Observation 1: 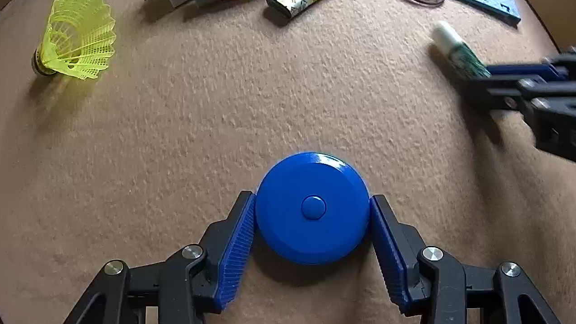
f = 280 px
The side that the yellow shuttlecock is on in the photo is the left.
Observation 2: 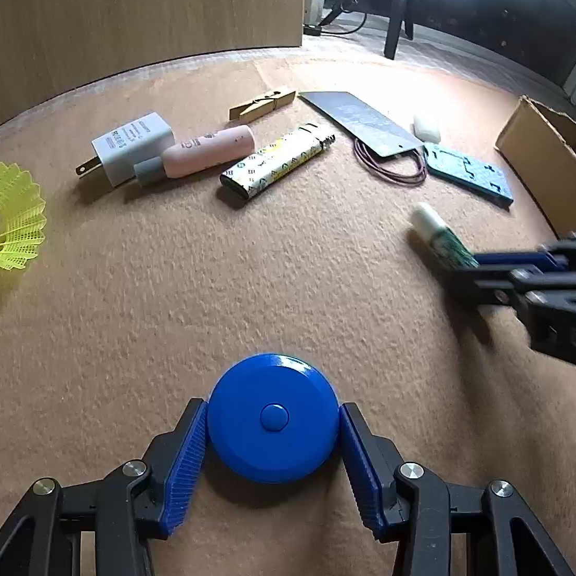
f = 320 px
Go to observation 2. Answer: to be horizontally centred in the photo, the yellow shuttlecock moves right.
